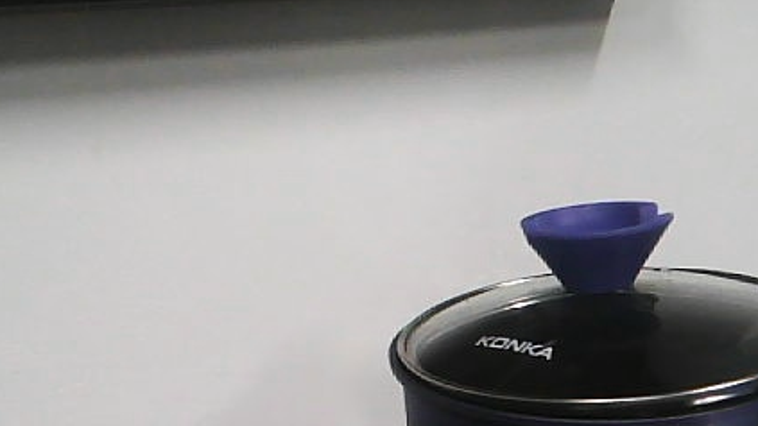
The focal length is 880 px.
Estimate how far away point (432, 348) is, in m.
0.36
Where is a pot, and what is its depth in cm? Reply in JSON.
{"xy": [601, 407], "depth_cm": 28.9}
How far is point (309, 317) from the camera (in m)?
0.59
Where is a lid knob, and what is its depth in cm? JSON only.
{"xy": [594, 246], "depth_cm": 32.9}
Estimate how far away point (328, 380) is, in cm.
61.1
